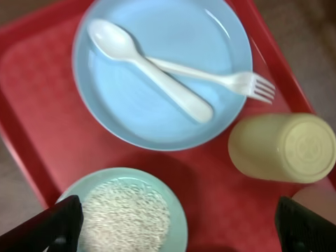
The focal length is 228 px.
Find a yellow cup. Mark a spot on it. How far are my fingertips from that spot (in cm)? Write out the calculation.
Where the fingertips would meet: pixel (178, 207), depth ~ 9.5 cm
Yellow cup: pixel (281, 148), depth ~ 17.6 cm
Forward = object depth - fingertip depth = 17.6 - 9.5 = 8.1 cm
Right of the fingertips ~ 8.0 cm
Down from the fingertips ~ -1.7 cm
Total distance = sqrt(forward**2 + right**2 + down**2) = sqrt(8.1**2 + 8.0**2 + (-1.7)**2) = 11.5 cm
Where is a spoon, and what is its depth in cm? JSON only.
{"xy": [152, 73], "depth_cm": 24.2}
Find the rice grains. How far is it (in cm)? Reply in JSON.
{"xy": [125, 213], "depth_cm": 22.9}
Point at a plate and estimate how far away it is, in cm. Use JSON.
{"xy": [131, 105], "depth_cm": 24.4}
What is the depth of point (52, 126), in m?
0.238
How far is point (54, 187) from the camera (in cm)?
23.4
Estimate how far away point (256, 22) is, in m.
0.260
